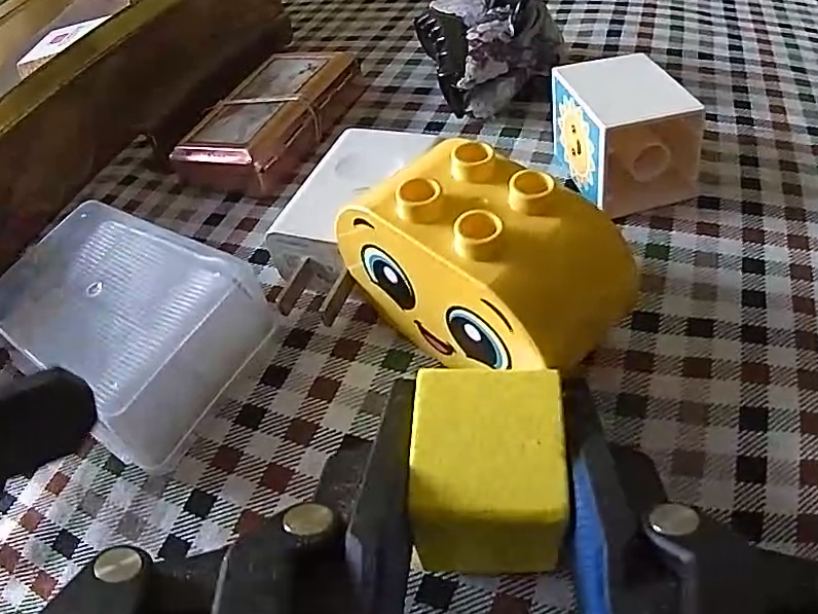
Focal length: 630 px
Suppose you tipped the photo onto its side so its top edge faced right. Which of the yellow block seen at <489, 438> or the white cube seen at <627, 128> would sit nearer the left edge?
The yellow block
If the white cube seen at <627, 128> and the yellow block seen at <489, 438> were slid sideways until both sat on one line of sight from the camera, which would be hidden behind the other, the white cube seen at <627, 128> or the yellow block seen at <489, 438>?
The white cube
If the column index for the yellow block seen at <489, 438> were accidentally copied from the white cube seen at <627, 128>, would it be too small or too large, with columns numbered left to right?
Too large
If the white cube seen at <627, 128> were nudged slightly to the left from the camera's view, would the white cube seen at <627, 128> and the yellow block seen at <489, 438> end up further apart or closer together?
Closer together
